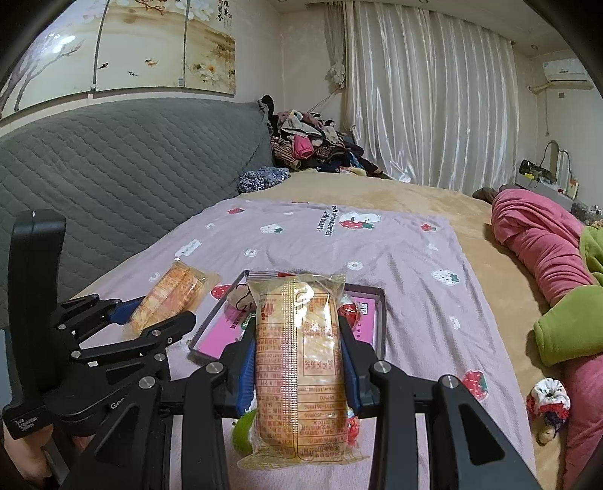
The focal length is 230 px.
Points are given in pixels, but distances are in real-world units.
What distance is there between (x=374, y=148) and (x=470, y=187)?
1254 mm

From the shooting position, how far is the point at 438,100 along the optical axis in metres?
1.667

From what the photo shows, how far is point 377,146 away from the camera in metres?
2.071

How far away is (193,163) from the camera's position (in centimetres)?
91.7

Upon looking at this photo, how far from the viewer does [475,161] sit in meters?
1.871

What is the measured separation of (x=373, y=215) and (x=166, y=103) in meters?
1.046

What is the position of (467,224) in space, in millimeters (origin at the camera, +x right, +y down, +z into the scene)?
(725, -169, 795)

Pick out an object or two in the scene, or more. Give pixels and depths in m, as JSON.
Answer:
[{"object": "tray", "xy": [368, 324], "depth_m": 0.396}]

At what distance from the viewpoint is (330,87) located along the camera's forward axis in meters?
2.012

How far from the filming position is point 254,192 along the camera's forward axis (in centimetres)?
121.4

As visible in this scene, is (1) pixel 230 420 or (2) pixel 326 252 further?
(2) pixel 326 252

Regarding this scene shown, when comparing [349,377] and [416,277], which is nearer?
[349,377]

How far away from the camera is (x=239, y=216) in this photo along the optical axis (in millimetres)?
820

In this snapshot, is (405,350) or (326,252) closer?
(405,350)

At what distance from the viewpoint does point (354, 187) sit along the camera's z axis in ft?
3.959

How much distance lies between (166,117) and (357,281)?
3.259 feet

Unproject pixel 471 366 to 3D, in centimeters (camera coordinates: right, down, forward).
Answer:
(28.5, 17.1, 27.8)

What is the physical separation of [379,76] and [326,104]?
695 millimetres
